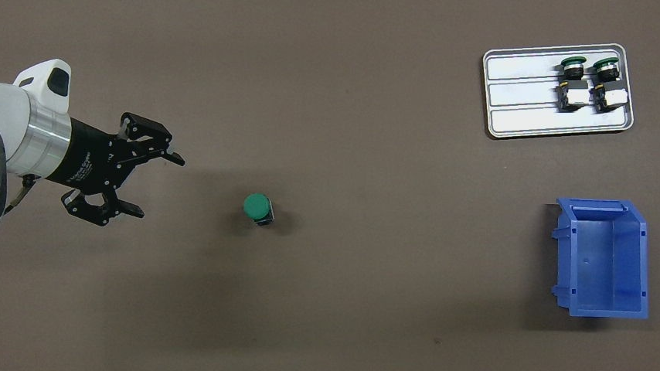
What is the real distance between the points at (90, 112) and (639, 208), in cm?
89.9
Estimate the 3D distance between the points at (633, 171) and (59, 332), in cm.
95.1
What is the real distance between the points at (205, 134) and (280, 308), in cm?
30.8
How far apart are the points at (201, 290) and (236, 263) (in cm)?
7.0
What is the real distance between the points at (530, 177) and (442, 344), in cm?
30.5
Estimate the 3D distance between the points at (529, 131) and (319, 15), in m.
0.397
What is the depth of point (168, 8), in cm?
88.1
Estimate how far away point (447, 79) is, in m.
0.875
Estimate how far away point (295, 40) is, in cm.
88.1
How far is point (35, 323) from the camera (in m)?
0.836
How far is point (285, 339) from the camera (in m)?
0.837
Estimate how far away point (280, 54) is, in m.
0.882
